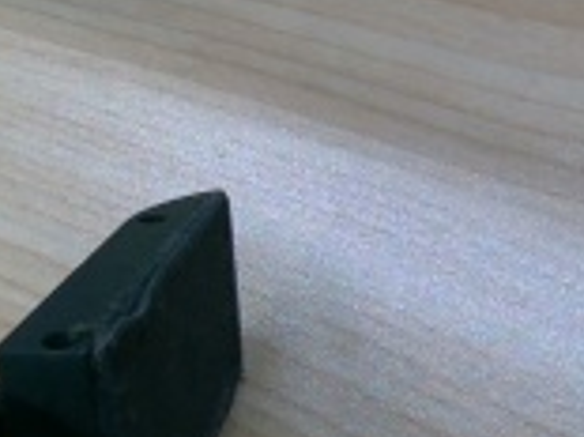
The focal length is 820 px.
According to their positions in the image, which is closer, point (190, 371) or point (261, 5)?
point (190, 371)

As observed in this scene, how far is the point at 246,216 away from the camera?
0.118m

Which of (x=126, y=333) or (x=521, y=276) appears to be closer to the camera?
(x=126, y=333)

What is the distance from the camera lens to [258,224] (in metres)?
0.117

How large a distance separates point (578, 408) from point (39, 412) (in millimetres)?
62

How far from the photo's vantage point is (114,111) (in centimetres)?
13.0

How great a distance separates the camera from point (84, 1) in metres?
0.142

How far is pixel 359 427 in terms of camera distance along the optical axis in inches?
3.97

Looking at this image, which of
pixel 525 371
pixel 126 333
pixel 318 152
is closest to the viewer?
pixel 126 333

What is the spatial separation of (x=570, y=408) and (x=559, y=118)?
44mm

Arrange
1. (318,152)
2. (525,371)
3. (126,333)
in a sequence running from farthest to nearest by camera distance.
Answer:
(318,152)
(525,371)
(126,333)

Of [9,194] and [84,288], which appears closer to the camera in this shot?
[84,288]

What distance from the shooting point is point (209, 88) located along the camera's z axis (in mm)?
130

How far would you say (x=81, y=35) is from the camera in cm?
13.9

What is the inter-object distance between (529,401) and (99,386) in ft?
0.183

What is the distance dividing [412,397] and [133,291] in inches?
1.70

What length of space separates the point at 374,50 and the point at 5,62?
0.189 feet

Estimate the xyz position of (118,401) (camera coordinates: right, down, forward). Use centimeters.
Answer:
(-1.3, 1.4, 6.7)

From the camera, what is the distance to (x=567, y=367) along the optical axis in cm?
10.0

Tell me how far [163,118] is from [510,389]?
0.065m

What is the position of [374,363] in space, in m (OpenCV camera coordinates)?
(0.011, 0.019, 0.104)

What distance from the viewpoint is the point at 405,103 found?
12.3cm

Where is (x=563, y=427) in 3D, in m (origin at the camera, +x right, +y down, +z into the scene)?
(0.033, 0.026, 0.096)
